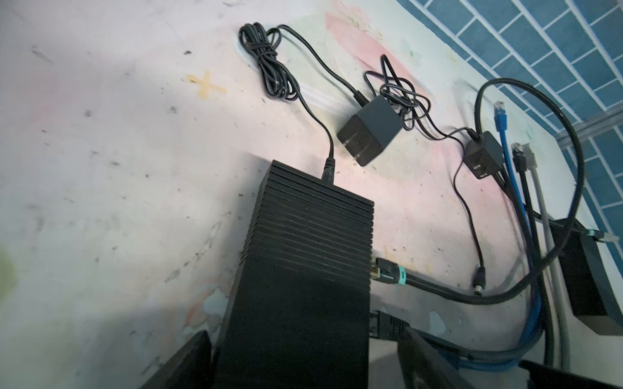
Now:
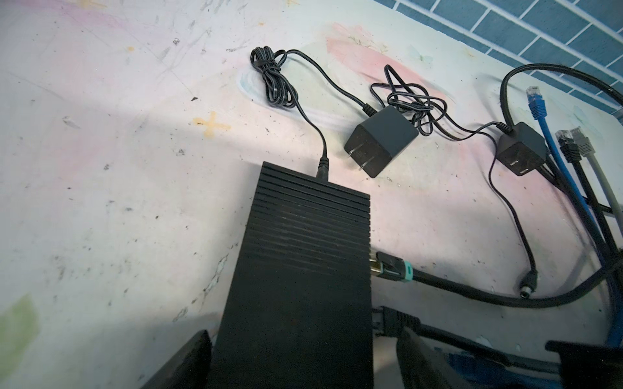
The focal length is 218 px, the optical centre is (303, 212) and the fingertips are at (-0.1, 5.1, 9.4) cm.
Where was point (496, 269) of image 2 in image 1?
[452, 256]
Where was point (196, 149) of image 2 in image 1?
[189, 109]
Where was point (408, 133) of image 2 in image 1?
[396, 127]
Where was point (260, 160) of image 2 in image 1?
[255, 131]
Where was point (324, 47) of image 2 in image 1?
[323, 22]
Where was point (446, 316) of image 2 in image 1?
[416, 302]
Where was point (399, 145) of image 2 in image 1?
[388, 139]
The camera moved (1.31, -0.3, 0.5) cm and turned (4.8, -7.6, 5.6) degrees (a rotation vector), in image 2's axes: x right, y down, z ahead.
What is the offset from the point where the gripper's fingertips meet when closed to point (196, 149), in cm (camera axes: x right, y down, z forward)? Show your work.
Same point in image 1: (189, 109)
Lens distortion: small
With the camera's turn undone = (189, 109) rotated by (-4.8, 7.6, -5.6) degrees = (219, 145)
Parallax in x = 219 - 196 = 23 px
Pixels from centre = 219 - 303 = -84 px
Depth = (focal length * move right - pixels from centre * move ahead) / parallax = (218 * 1.31 - (-84) * 0.5) / 23 = (285.58 - (-42)) / 23 = 327.58 / 23 = 14.2 cm
Right of the camera: about -7.0 cm
Down from the camera: about -3.9 cm
Offset = (right, down, depth) - fingertips = (-7.0, -3.9, 14.2) - (-0.1, 5.1, 9.4) = (-6.9, -9.0, 4.8) cm
Would closing now pinch that exact spot? no
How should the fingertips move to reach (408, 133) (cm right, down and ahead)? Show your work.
Same point in image 1: (396, 127)
Lens distortion: small, but non-square pixels can throw off triangulation
Estimated depth: about 17.2 cm
Right of the camera: about 8.3 cm
Down from the camera: about -5.9 cm
Offset = (right, down, depth) - fingertips = (8.3, -5.9, 17.2) - (-0.1, 5.1, 9.4) = (8.4, -11.0, 7.8) cm
Would closing now pinch that exact spot? no
